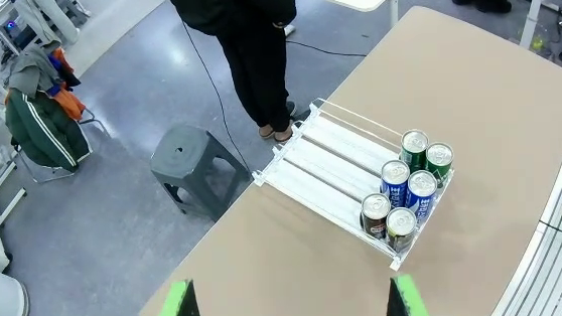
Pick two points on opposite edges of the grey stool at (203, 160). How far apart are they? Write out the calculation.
Actual span ≈ 27.1 cm
Edges: (183, 189), (218, 141)
Apparent span = √((218 - 183)² + (189 - 141)²) = 59 px
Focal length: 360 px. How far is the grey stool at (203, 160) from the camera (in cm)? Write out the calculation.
Depth = focal length × actual span / apparent span = 360 × 27.1 / 59 = 165.4 cm
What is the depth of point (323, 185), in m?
0.80
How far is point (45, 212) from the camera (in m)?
2.12
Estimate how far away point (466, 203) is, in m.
0.71
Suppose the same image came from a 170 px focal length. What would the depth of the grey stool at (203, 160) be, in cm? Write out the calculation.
Depth = focal length × actual span / apparent span = 170 × 27.1 / 59 = 78.1 cm
